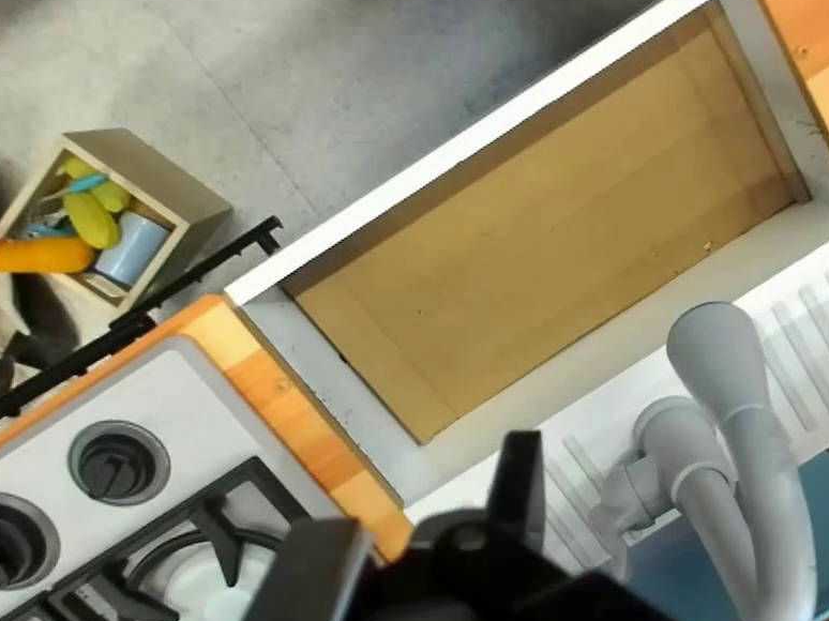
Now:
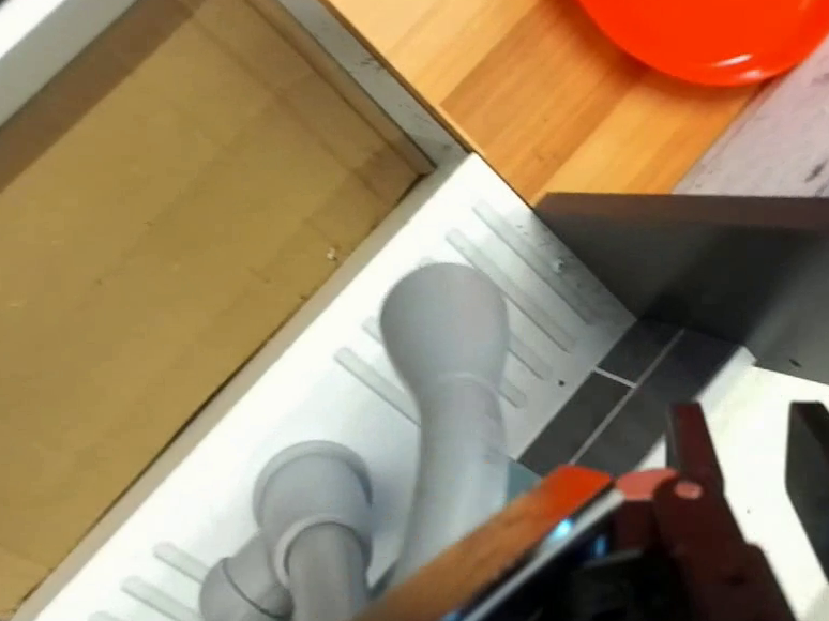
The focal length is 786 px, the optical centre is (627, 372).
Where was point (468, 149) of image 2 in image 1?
out of view
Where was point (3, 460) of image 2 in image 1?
[455, 337]
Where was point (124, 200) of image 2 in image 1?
[586, 175]
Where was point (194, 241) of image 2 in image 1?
[620, 215]
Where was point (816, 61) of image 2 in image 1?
out of view
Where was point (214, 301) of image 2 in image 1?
[618, 261]
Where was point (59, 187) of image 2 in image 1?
[550, 157]
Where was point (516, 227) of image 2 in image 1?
out of view
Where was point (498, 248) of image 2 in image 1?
out of view
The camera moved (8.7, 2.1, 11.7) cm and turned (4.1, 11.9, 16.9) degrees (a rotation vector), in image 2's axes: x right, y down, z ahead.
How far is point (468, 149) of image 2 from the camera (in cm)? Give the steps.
Match in image 1: out of view, so can't triangulate
Depth by eye ≈ 36.9 cm
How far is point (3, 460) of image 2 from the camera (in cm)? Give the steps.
Match in image 1: (455, 337)
Lens distortion: small
With the camera's turn undone = (455, 337) rotated by (-4.1, -11.9, -16.9) degrees = (280, 473)
Shift in x = 280 − 3 = 277 px
Pixels from centre = 280 − 627 = -347 px
Depth = (focal length × move right − pixels from centre × move ahead) ÷ shift = (786 × 8.7 − (-347) × 11.7) ÷ 277 = (6838.2 − (-4059.9)) ÷ 277 = 10898.1 ÷ 277 = 39.3 cm
